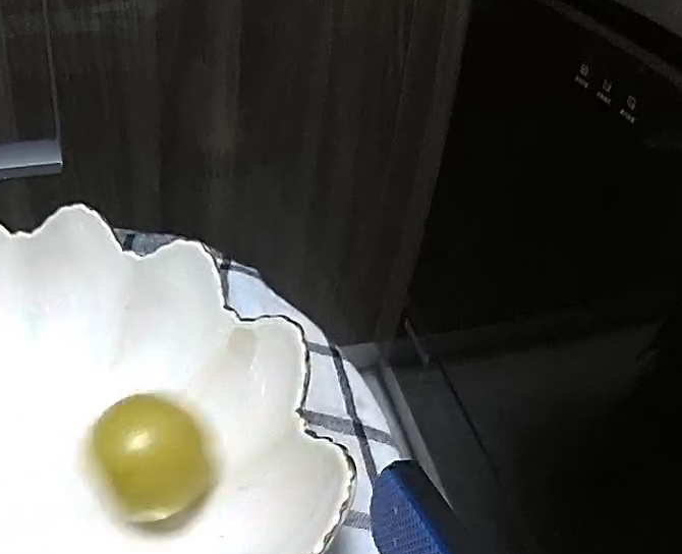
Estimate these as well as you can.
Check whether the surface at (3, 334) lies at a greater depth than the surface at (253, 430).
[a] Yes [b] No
[a] Yes

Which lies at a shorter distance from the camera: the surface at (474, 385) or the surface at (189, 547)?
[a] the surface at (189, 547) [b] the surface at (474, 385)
[a] the surface at (189, 547)

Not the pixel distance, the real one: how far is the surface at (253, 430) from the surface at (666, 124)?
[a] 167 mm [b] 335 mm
[b] 335 mm

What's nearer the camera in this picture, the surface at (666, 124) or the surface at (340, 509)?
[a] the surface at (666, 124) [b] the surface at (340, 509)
[b] the surface at (340, 509)

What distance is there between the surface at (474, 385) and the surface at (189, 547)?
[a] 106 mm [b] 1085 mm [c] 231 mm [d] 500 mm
[d] 500 mm

